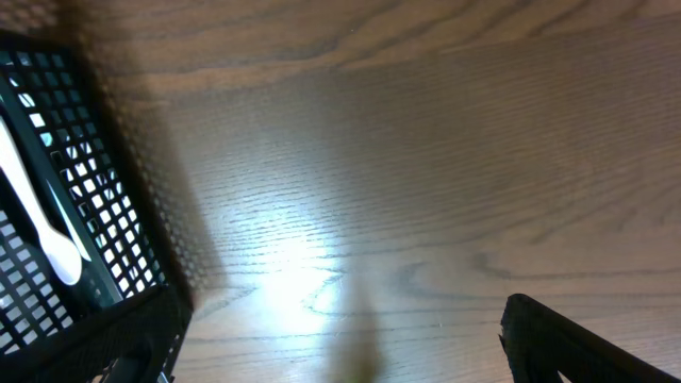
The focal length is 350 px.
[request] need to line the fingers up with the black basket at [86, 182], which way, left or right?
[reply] Left.
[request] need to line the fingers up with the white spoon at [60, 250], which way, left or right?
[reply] Left.
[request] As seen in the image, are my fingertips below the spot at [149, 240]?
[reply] Yes.
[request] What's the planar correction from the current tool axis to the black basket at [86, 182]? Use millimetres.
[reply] Left by 174 millimetres, down by 22 millimetres.
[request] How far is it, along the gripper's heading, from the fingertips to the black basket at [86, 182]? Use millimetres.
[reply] 144 millimetres.
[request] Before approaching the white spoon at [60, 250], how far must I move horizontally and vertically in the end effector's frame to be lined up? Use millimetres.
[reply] Left by 246 millimetres, down by 103 millimetres.
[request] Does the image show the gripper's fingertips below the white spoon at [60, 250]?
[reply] Yes.
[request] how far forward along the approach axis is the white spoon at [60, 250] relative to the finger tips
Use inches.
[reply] 7.0 inches.
